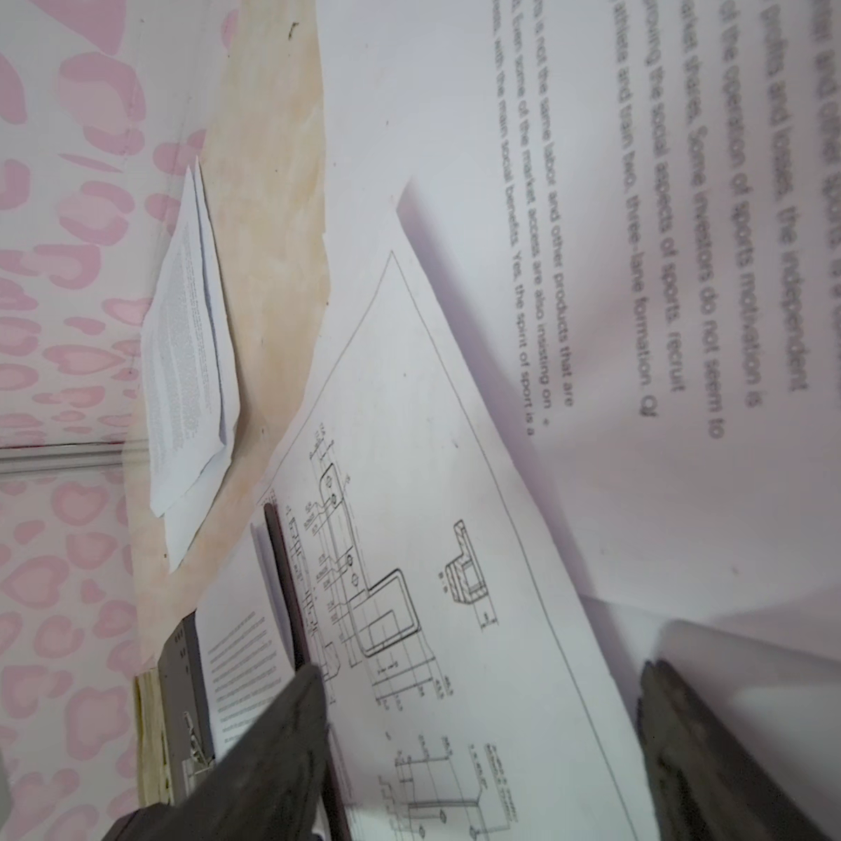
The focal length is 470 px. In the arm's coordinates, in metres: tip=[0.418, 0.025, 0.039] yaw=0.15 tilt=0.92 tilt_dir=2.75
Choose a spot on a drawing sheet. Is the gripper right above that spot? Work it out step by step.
Drawing sheet: at (483, 740)
Where the gripper would land: (561, 643)
Gap right in the picture ~ -0.028 m
Gap up in the picture ~ -0.036 m
Picture right, in the arm's axes = (cos(yaw), sin(yaw)) = (cos(0.15), sin(0.15)) = (0.989, 0.149)
Picture up, in the arm's axes = (-sin(yaw), cos(yaw)) = (-0.149, 0.989)
Move = gap right * picture right + gap up * picture up = -0.028 * (0.989, 0.149) + (-0.036) * (-0.149, 0.989) = (-0.022, -0.040) m
Target = tip + move = (0.418, 0.025) + (-0.022, -0.040) = (0.396, -0.015) m
Distance to move = sqrt((-0.022)**2 + (-0.040)**2) = 0.046 m
Lined up (within 0.02 m)? 0.046 >= 0.02, so no
